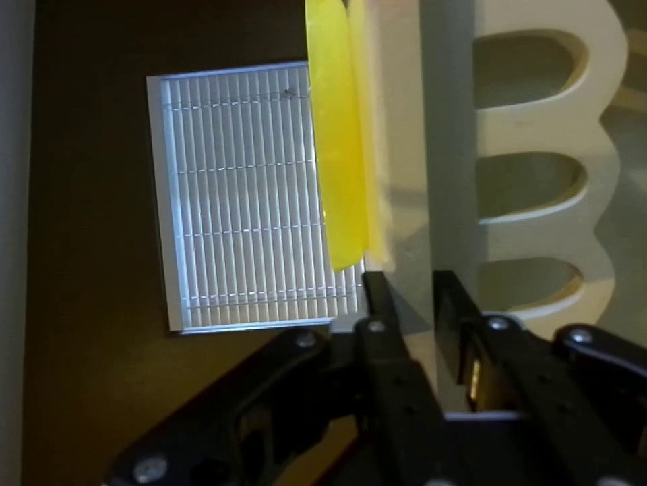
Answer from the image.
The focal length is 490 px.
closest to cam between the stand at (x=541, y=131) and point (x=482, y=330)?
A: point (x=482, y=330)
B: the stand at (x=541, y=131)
A
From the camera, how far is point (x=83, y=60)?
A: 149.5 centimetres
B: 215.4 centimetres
B
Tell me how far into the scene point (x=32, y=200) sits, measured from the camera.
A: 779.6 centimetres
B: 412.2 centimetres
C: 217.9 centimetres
C
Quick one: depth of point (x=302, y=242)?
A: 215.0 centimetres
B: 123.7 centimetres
A
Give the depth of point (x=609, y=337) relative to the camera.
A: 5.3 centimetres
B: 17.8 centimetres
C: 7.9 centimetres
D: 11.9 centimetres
D
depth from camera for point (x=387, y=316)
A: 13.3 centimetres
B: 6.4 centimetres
A
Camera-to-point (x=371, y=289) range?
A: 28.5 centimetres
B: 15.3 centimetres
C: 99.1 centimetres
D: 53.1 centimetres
B
